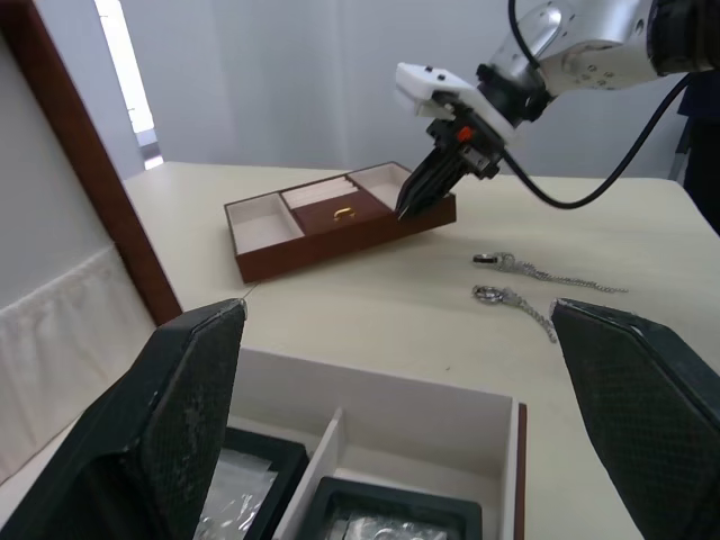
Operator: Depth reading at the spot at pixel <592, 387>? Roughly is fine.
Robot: Roughly 84 millimetres
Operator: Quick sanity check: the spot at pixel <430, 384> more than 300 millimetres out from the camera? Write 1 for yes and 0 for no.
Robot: 0
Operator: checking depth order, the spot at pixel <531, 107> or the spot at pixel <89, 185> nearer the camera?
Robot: The spot at pixel <89, 185>
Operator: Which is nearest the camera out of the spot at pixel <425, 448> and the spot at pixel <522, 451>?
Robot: The spot at pixel <522, 451>
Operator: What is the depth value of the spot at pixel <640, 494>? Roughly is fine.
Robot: Roughly 71 millimetres
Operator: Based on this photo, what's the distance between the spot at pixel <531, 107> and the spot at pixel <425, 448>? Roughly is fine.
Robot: Roughly 274 millimetres
